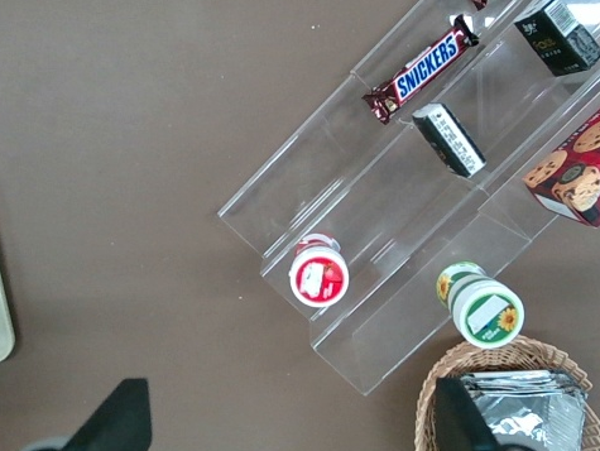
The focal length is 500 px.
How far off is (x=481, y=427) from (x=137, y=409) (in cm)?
8.5

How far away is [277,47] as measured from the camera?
0.57 meters

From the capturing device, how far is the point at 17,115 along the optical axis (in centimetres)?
59.6

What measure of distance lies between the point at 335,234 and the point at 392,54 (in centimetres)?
22.4

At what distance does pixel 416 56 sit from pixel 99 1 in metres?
0.36

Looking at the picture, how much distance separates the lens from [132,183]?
609 millimetres

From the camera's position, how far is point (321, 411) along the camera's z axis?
658mm

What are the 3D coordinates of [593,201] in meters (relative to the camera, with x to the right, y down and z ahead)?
(0.205, -0.017, 0.341)

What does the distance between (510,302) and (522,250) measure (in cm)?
13.1

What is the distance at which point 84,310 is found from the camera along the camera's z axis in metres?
0.64

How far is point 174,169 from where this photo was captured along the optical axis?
0.60m

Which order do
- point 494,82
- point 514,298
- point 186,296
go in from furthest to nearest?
point 186,296 > point 494,82 > point 514,298

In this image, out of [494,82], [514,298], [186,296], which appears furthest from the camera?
[186,296]

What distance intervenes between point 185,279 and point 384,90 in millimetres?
333

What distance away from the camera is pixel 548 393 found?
0.57m

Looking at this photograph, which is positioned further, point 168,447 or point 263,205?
point 168,447

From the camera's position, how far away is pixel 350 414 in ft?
2.16

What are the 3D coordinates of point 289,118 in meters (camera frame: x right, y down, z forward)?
(-0.012, -0.127, 0.588)

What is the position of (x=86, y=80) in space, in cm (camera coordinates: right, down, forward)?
(-24.4, -16.7, 58.6)

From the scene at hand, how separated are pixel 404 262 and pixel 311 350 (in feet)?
0.54

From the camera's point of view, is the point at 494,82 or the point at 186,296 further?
the point at 186,296

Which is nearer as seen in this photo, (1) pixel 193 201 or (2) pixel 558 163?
(2) pixel 558 163

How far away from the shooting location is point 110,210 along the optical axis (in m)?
0.62
